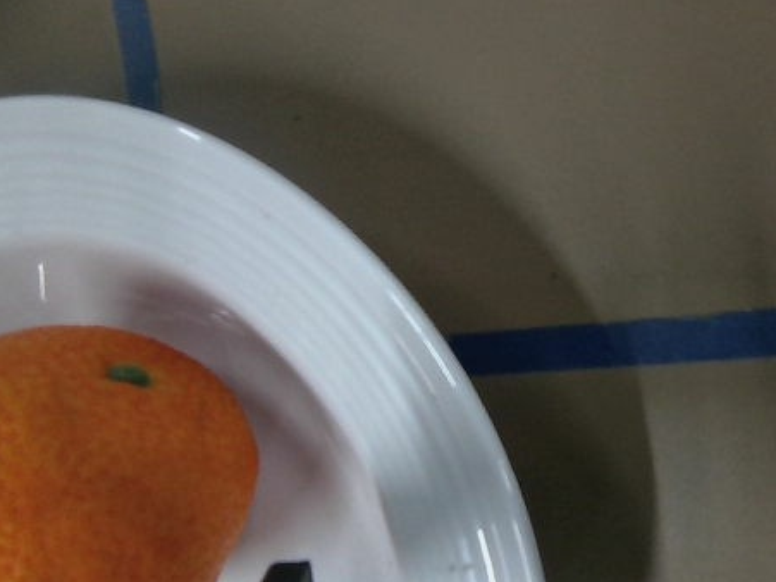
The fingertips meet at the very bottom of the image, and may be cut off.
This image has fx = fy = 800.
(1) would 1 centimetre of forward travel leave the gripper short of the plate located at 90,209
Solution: Yes
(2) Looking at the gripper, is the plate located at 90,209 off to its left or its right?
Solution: It's left for the plate located at 90,209.
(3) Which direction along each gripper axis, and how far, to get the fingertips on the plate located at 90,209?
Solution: Shift 3.9 inches to the left, 2.8 inches up and 0.8 inches forward.
